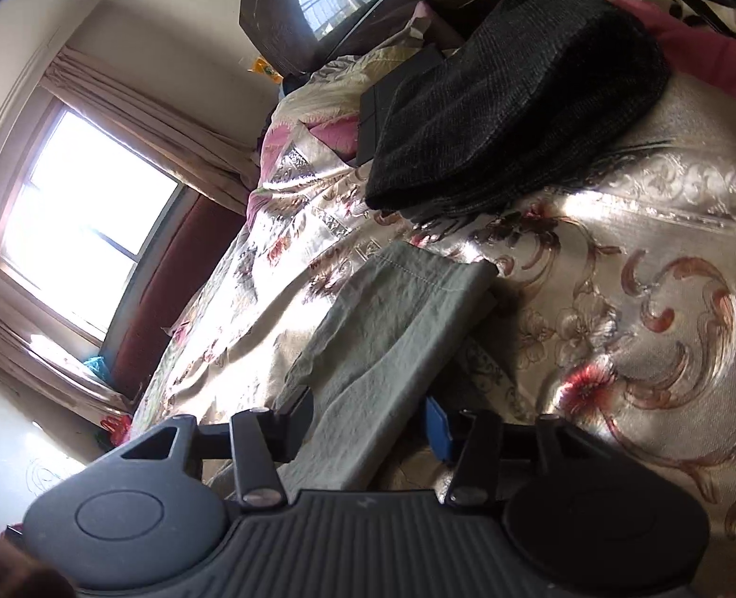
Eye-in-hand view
Camera distance of the spot at pixel (353, 156)? (Unit: mm) Digits only.
462
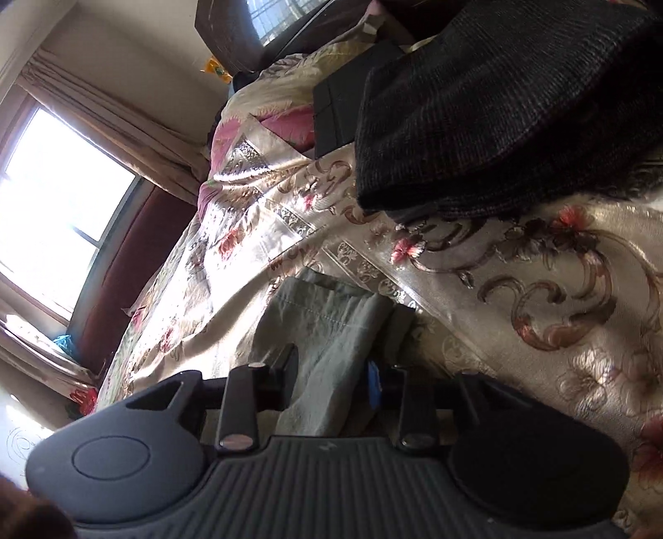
Camera distance of the spot at pixel (135, 258)? (Unit: mm) Digits only.
1890
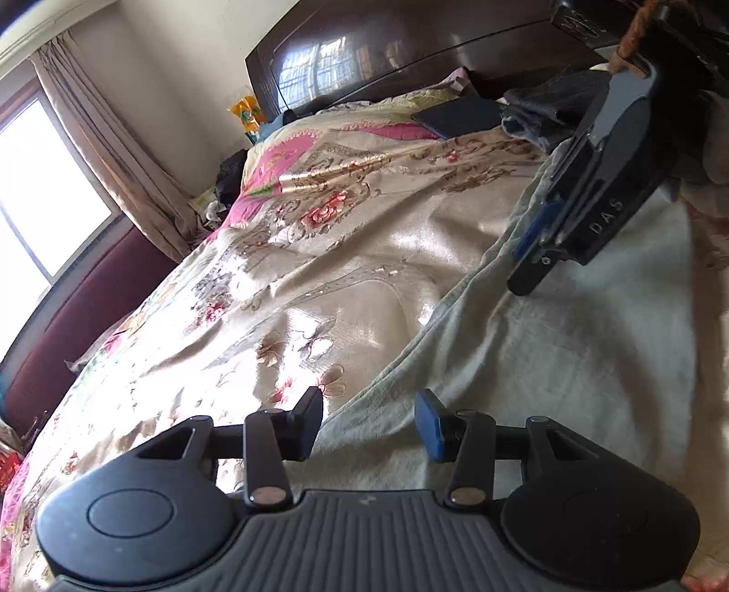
Camera distance of the spot at pixel (525, 294)? (Unit: mm) Digits only.
196
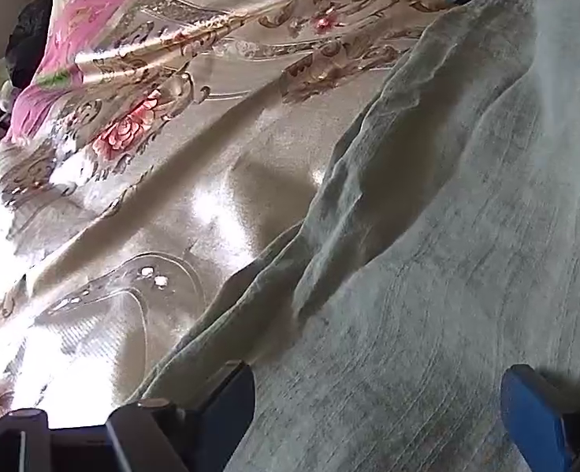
Camera distance of the spot at pixel (349, 119)? (Unit: mm) Digits only.
315
